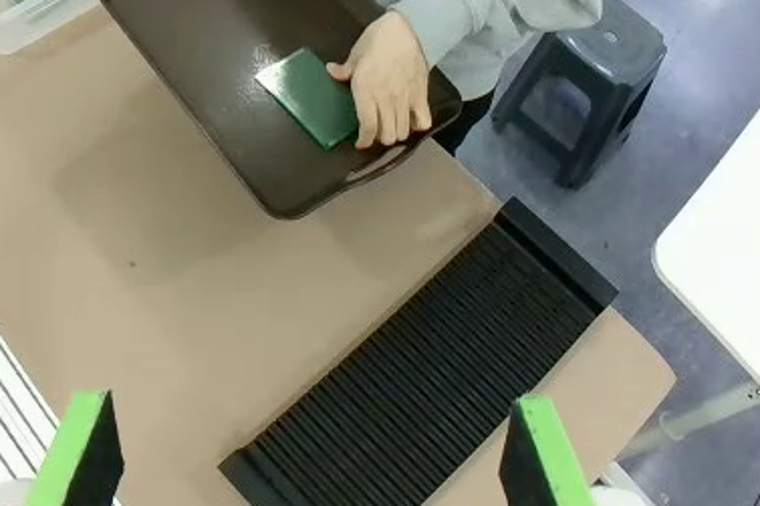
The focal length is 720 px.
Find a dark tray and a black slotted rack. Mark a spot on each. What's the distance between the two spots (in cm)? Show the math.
Dark tray: at (202, 29), depth ~ 82.2 cm
Black slotted rack: at (420, 404), depth ~ 78.0 cm
Difference in the image plane ~ 49.4 cm
Depth difference = 82.2 - 78.0 = 4.2 cm
Straight-line distance = sqrt(difference in the image plane**2 + depth difference**2) = sqrt(49.4**2 + 4.2**2) = 49.6 cm
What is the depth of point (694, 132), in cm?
202.0
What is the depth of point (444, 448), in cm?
75.8
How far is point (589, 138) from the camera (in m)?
1.75
